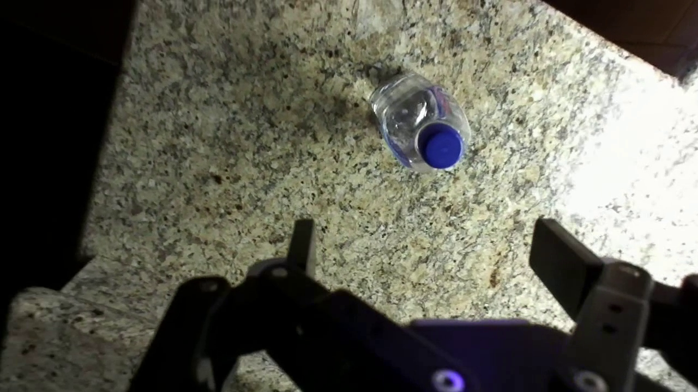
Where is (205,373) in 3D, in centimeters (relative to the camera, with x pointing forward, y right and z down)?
(8.2, -3.0, 3.6)

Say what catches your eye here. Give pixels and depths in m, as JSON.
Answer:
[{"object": "bottle", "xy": [407, 117], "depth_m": 0.323}]

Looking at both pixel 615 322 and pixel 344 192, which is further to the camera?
pixel 344 192

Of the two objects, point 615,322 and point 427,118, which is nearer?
point 615,322

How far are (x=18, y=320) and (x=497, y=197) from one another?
53.4 centimetres

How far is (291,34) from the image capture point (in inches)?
16.18

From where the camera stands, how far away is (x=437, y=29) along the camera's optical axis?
1.362 feet

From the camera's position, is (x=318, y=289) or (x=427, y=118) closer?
(x=318, y=289)

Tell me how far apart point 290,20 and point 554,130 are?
0.32 metres

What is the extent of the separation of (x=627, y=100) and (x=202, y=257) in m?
0.54

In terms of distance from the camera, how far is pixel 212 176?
18.43 inches

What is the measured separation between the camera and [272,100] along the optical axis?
0.44 metres

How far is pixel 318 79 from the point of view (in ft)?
1.41

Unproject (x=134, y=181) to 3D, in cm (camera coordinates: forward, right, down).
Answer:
(46.6, -25.3, -1.8)

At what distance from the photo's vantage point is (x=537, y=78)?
440 mm

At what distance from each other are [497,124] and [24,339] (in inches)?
21.66

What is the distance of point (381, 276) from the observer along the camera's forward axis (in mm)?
535

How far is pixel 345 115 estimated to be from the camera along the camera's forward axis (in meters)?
0.45
